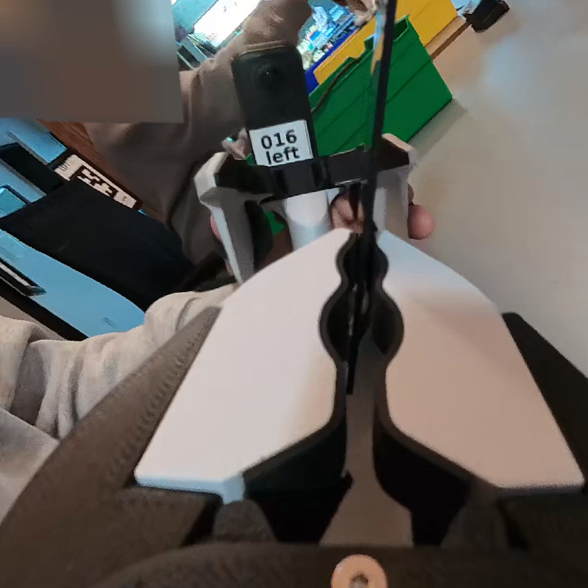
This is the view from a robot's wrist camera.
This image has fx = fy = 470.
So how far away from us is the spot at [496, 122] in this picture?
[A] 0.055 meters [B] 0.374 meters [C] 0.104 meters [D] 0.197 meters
B
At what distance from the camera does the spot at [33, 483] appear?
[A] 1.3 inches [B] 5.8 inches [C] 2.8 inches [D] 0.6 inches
C
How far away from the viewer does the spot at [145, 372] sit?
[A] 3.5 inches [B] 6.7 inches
A
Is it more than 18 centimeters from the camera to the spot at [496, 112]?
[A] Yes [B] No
A
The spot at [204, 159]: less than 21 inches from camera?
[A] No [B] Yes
A
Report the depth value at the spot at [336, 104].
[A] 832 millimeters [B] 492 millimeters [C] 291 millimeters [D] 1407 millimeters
B
